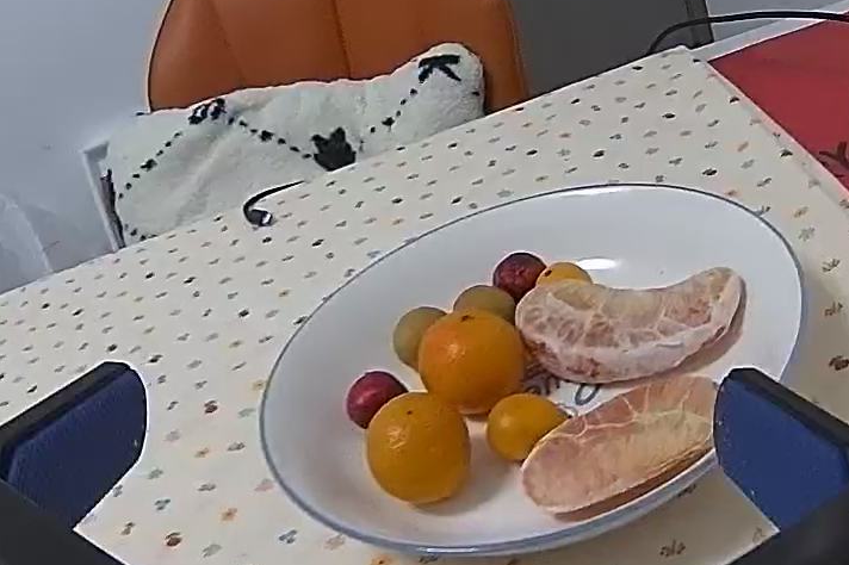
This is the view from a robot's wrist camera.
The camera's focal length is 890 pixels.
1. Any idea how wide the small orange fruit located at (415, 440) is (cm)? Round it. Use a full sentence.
From the image, the width of the small orange fruit located at (415, 440) is estimated at 4 cm.
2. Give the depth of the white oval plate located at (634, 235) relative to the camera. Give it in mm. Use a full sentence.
The white oval plate located at (634, 235) has a depth from the camera of 383 mm.
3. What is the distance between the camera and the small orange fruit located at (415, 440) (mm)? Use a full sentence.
Seen from the camera, the small orange fruit located at (415, 440) lies at a depth of 290 mm.
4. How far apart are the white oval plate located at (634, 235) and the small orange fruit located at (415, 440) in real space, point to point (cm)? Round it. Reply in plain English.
Straight-line distance, the white oval plate located at (634, 235) to the small orange fruit located at (415, 440): 15 cm.
